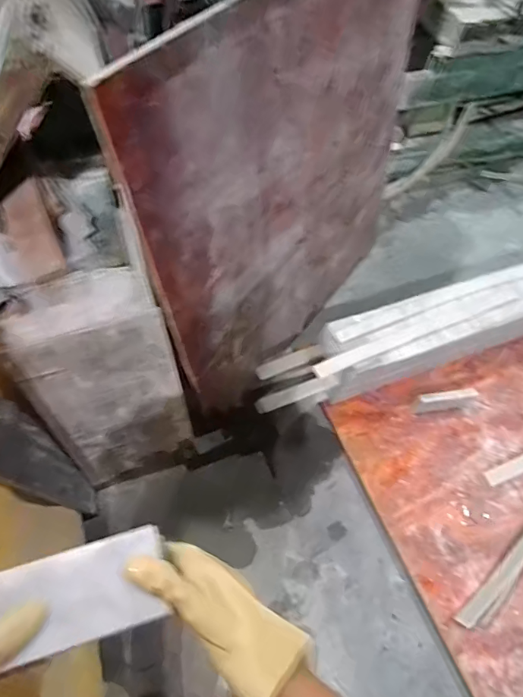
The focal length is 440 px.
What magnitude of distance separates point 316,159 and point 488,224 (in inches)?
53.25

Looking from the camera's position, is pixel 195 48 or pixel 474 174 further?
pixel 474 174

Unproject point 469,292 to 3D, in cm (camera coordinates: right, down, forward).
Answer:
(56.9, -15.3, 124.9)

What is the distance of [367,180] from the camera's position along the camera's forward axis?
1395 millimetres

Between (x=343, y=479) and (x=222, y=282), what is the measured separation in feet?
2.400

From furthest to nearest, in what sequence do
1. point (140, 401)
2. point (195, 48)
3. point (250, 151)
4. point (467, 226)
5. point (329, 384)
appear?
point (467, 226) → point (329, 384) → point (140, 401) → point (250, 151) → point (195, 48)

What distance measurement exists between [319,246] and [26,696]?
122.0 cm

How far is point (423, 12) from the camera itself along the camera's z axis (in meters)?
1.382

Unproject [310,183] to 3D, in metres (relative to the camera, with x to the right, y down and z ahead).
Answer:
(0.119, -0.414, 1.119)

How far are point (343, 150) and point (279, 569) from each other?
1.136m

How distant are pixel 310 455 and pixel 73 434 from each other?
0.678 meters

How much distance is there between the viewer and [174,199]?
740mm

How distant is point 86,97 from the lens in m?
0.561

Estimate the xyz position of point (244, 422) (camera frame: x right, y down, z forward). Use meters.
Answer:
(-0.054, 0.225, 1.320)

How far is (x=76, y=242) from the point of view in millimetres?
744

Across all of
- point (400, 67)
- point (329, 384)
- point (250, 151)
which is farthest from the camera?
point (400, 67)

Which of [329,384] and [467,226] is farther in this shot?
[467,226]

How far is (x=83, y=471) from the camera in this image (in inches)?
43.22

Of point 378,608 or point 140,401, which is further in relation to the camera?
point 378,608

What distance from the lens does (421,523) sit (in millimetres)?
1078

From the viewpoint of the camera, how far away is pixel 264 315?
1248 mm

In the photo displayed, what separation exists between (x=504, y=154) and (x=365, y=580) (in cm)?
183.7

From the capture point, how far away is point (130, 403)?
3.241 feet
